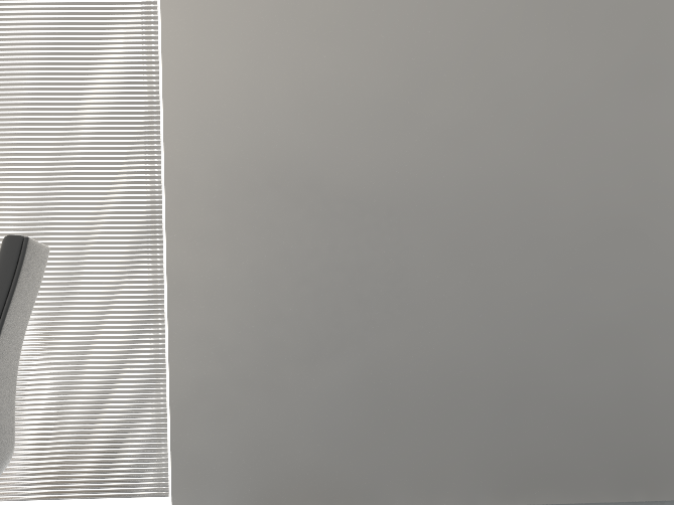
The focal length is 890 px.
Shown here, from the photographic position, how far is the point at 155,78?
3673 millimetres

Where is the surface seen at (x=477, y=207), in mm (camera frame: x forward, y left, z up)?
(3554, -560, 179)

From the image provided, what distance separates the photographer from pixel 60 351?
365 centimetres

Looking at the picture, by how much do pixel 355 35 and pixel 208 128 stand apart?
0.69 m

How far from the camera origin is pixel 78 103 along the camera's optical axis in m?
3.68

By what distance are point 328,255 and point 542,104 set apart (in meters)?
1.05

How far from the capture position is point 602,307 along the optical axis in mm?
3526

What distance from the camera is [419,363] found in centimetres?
354

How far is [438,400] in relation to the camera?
3.53 meters

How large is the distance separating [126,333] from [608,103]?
2.14 metres

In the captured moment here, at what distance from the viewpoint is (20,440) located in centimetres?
363

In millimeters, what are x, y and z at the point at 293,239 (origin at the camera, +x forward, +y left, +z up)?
(3568, 170, 49)

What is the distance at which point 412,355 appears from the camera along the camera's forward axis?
3.54 meters

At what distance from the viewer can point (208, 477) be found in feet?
11.6

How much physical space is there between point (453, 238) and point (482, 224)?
5.0 inches

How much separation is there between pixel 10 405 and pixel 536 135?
224 centimetres

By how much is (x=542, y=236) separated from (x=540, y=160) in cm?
31

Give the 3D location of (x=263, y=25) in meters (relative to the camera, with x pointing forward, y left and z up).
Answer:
(3.60, 0.29, 0.90)
